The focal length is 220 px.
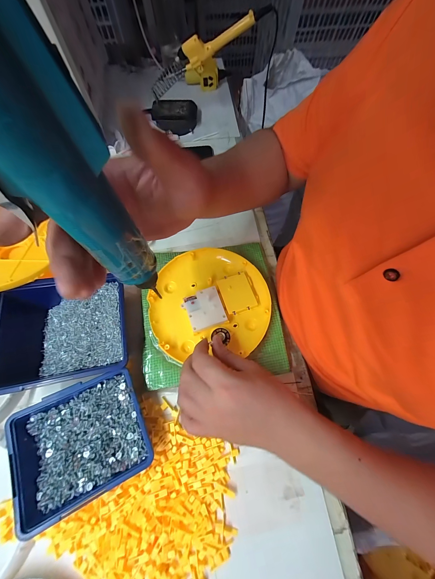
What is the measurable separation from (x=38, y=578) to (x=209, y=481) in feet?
0.68

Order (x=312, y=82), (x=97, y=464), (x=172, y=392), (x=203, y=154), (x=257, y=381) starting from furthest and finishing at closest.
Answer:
(x=312, y=82) > (x=203, y=154) > (x=172, y=392) > (x=97, y=464) > (x=257, y=381)

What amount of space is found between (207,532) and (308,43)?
2004 millimetres

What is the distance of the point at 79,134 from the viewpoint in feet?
0.25

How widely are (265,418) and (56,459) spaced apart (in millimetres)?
254

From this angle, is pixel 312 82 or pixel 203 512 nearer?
pixel 203 512

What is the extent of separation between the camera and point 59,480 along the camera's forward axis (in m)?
0.25

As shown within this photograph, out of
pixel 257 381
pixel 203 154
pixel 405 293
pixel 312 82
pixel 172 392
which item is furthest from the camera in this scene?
pixel 312 82

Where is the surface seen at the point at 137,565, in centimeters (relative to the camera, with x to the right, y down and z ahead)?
(-9.1, 31.2, 25.4)

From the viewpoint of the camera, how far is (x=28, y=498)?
24.1 centimetres

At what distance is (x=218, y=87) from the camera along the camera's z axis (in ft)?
1.94

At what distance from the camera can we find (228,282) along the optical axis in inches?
13.54

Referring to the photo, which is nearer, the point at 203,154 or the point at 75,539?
the point at 75,539

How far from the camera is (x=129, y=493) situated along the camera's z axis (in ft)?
0.90

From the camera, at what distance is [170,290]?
361 millimetres

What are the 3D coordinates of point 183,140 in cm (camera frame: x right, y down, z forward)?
(-8.4, -36.6, 52.3)

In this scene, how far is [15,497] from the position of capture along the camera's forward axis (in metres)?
0.23

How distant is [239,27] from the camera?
1.260 ft

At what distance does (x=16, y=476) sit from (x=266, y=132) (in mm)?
520

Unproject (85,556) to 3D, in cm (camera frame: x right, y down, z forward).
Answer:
(-15.4, 31.2, 26.2)

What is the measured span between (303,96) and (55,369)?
2.930ft

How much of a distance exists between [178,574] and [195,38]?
81.5 centimetres

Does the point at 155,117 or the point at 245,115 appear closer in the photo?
the point at 155,117
